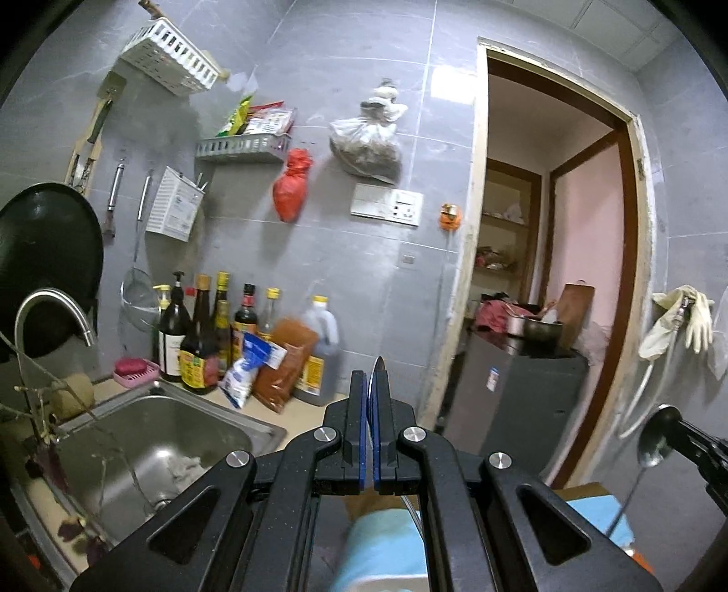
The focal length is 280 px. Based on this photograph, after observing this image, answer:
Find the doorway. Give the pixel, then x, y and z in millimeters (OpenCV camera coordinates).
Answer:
(546, 254), at (1260, -364, 1626)

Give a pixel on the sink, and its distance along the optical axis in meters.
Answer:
[150,447], 0.421 meters

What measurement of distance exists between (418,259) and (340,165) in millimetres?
315

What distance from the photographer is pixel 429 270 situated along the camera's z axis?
0.67 metres

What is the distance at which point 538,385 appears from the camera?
101.1 centimetres

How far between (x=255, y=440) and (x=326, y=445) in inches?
18.06

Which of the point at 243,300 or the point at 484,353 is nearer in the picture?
the point at 243,300

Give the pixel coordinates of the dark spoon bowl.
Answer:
[656,436]

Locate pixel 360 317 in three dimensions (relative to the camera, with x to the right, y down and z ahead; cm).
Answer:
(-1.2, 2.5, 69.5)

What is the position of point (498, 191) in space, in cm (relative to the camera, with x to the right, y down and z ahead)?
(103.6, -90.4, 186.7)

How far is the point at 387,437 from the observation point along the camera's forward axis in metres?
0.08

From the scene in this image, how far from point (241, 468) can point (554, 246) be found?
80.28 inches

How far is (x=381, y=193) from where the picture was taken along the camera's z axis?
64.9cm

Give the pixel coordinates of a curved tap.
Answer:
[53, 293]

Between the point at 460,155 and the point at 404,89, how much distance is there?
263 millimetres

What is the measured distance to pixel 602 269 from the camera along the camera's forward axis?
1009 mm

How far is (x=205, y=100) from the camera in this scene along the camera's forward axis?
1.723 feet

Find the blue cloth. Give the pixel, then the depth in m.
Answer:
(378,541), 0.258 m

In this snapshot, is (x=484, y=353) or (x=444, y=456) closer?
(x=444, y=456)

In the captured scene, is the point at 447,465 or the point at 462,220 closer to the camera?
the point at 447,465

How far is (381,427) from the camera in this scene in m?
0.08

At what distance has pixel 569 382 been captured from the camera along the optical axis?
1012mm

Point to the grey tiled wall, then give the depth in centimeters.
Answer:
(340, 254), 68.3 centimeters
